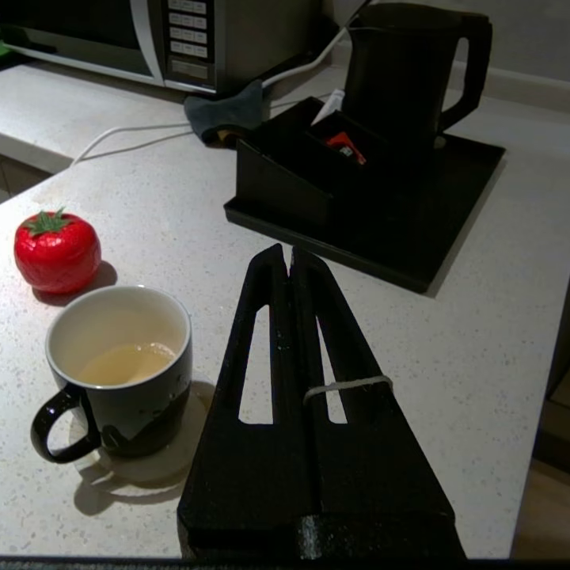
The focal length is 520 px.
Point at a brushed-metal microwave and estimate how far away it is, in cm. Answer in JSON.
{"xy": [201, 46], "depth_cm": 74.9}
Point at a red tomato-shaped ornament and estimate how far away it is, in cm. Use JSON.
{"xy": [57, 248], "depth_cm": 45.1}
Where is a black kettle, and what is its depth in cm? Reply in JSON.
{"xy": [405, 34], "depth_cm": 55.9}
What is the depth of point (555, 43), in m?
0.839
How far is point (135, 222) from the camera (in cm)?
58.4
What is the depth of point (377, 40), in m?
0.575
